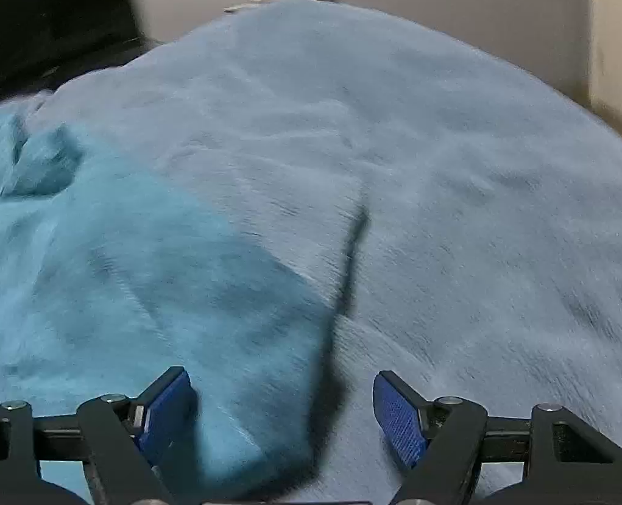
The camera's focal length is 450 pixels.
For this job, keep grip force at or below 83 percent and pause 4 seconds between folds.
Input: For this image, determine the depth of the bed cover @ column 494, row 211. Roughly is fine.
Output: 25 cm
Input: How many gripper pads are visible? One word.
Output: Two
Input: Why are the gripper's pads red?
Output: The gripper's pads are blue, not red.
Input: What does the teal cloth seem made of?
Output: Soft, fleecy fabric
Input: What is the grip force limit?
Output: 83 percent
